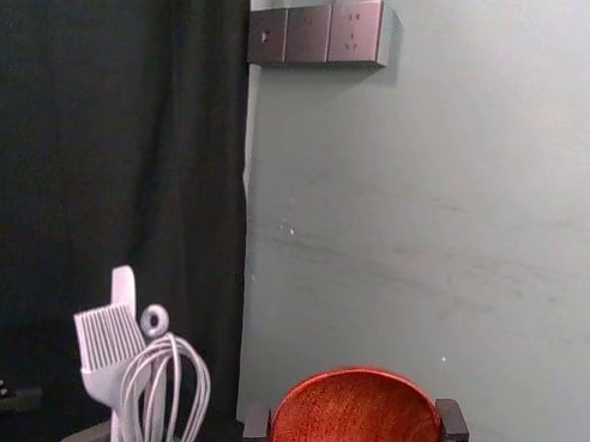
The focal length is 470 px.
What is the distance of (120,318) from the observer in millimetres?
270

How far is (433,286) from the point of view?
0.732 metres

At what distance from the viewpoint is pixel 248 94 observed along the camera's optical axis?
3.011ft

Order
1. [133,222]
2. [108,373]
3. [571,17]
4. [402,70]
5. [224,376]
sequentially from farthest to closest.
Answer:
[224,376] → [133,222] → [402,70] → [571,17] → [108,373]

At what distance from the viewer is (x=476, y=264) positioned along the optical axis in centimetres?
68.8

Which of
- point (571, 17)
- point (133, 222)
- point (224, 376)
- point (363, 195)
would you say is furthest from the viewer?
point (224, 376)

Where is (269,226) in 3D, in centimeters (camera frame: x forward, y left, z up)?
(93.5, 5.0, -1.3)

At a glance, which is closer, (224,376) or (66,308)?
(66,308)

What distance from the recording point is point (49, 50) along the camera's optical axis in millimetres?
739

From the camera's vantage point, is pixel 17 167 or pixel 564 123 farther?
pixel 17 167

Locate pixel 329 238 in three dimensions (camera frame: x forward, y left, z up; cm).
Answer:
(84.9, -6.2, -3.3)

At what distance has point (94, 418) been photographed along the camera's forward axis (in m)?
0.613

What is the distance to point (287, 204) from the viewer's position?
0.902 meters

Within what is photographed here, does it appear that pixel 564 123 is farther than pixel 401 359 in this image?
No

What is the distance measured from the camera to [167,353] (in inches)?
9.97

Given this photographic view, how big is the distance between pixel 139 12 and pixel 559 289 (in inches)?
30.37

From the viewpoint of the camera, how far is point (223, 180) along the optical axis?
0.921m

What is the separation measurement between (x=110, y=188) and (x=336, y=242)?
1.326ft

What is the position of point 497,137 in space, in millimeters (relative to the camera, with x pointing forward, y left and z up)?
(656, -285, 118)

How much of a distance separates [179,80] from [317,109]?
25.1 centimetres

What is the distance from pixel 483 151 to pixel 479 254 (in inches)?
5.93

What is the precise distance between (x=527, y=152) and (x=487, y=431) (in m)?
0.426

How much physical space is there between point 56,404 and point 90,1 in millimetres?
595
